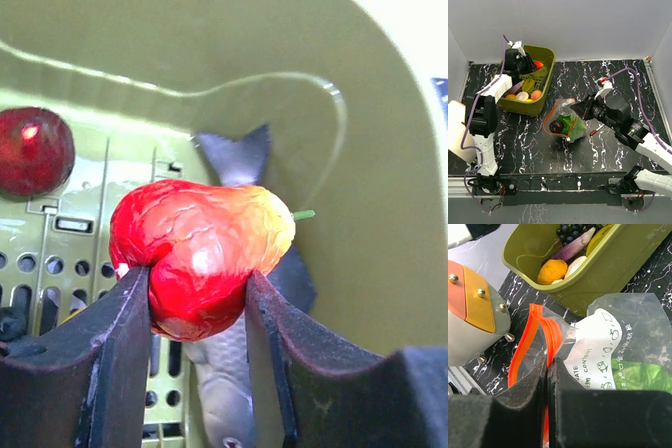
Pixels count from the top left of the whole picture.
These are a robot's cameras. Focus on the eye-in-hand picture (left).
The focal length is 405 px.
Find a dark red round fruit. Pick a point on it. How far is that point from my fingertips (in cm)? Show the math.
Where the fingertips would meet: at (199, 278), depth ~ 14.9 cm
Dark red round fruit: at (24, 149), depth ~ 19.6 cm
Forward = object depth - fingertip depth = 19.6 - 14.9 = 4.7 cm
Right of the fingertips ~ -8.6 cm
Down from the fingertips ~ -5.7 cm
Distance = sqrt(forward**2 + right**2 + down**2) = sqrt(4.7**2 + (-8.6)**2 + (-5.7)**2) = 11.3 cm
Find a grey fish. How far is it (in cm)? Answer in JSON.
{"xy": [227, 392], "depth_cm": 22.7}
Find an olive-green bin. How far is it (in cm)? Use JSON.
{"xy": [236, 56], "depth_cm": 21.2}
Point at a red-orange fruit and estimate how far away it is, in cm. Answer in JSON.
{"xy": [199, 233], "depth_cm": 12.7}
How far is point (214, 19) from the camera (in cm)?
19.0
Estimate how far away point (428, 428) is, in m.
0.030
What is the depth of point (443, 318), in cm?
16.1
